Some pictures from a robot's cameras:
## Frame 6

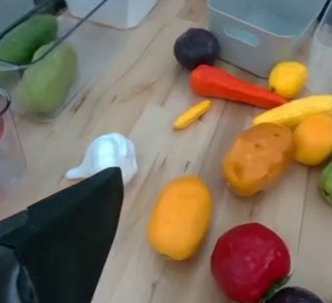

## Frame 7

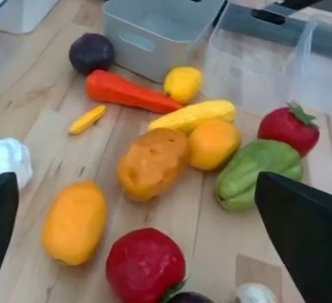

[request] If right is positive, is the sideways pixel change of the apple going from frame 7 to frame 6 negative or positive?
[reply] Positive
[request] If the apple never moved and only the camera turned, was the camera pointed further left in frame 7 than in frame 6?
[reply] No
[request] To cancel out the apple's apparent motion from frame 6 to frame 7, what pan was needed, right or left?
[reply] Left
